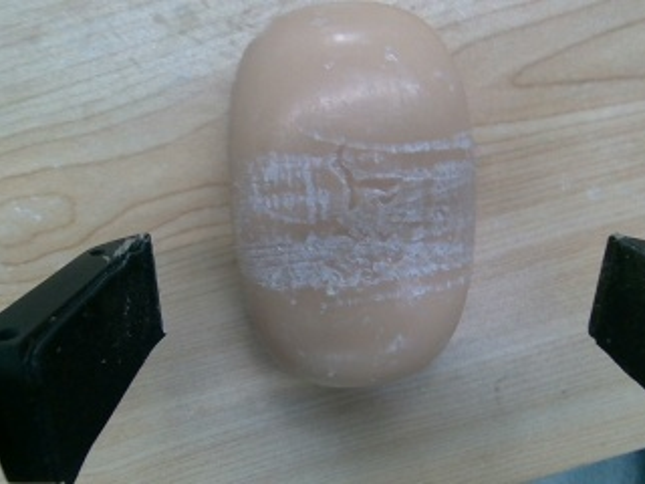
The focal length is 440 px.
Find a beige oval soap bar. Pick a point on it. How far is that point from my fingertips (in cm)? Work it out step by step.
Where the fingertips would meet: at (367, 250), depth ≈ 11.2 cm
Beige oval soap bar: at (351, 140), depth ≈ 9.1 cm
Ahead = object depth − fingertip depth = 9.1 − 11.2 = -2.1 cm
Right of the fingertips ≈ -0.5 cm
Down from the fingertips ≈ -2.3 cm
Straight-line distance = √(ahead² + right² + down²) = √((-2.1)² + (-0.5)² + (-2.3)²) = 3.2 cm
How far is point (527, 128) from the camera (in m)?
0.121
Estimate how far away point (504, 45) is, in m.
0.115
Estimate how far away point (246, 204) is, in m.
0.097
